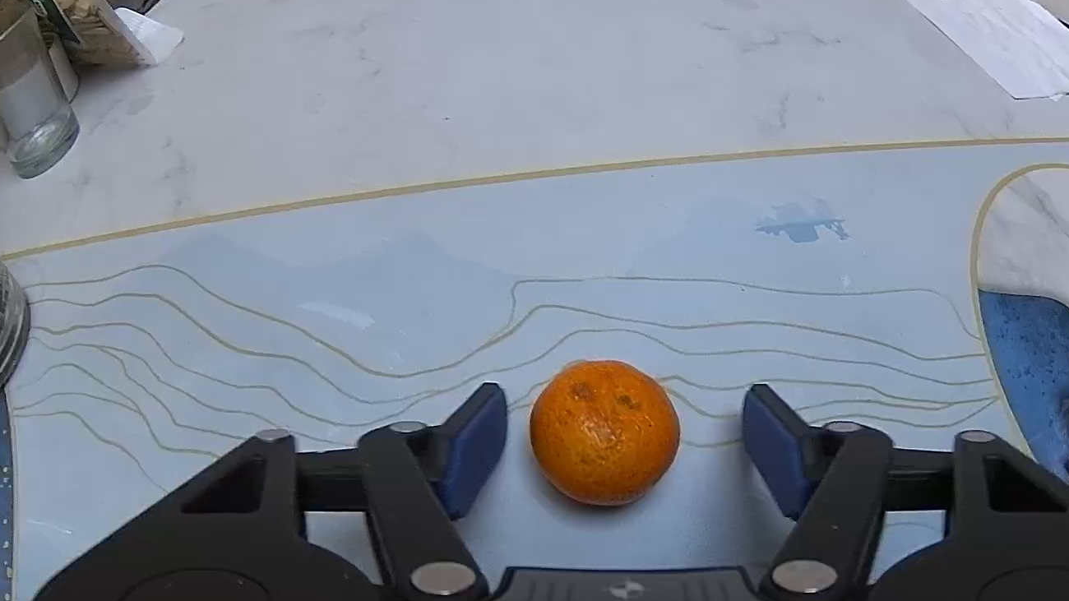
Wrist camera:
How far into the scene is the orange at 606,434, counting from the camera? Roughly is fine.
14 centimetres
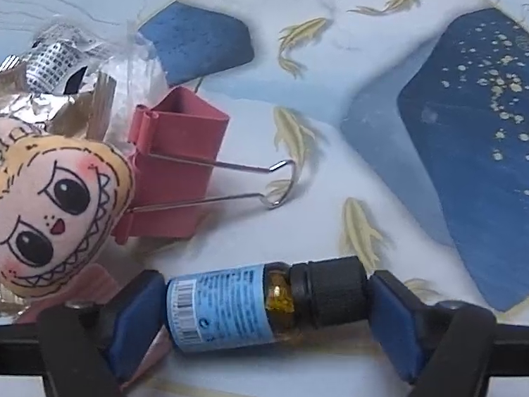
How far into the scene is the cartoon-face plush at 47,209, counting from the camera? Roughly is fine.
14 centimetres
